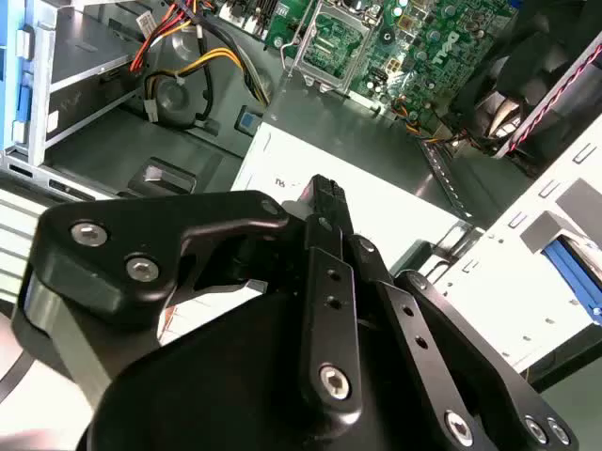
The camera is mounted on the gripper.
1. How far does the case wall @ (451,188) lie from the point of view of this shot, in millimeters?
Maybe 257 millimeters.
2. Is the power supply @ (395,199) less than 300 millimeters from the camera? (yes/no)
yes
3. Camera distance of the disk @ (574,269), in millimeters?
330 millimeters.
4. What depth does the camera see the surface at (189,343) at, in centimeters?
Its depth is about 6.8 centimeters.
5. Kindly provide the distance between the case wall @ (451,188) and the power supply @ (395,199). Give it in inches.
Close to 2.6 inches.
